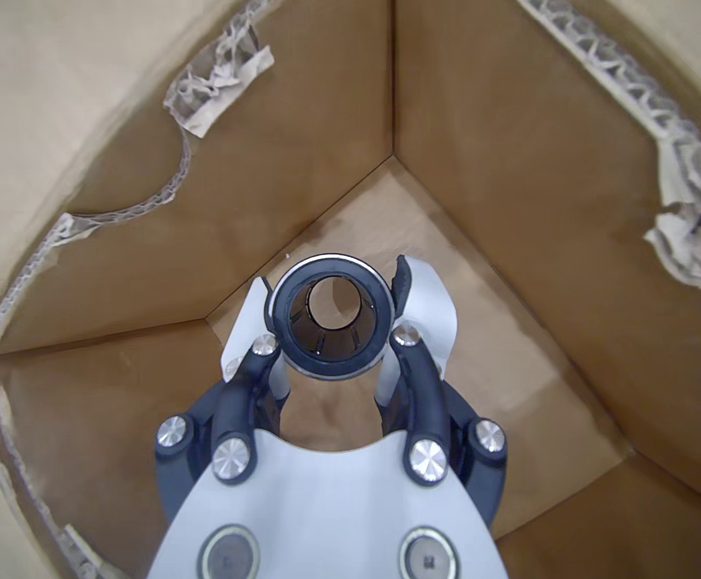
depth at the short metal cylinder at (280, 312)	0.10 metres
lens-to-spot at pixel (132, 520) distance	0.10 metres
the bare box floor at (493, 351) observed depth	0.18 metres
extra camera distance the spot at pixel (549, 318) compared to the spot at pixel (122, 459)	0.04 metres
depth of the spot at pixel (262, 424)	0.07 metres
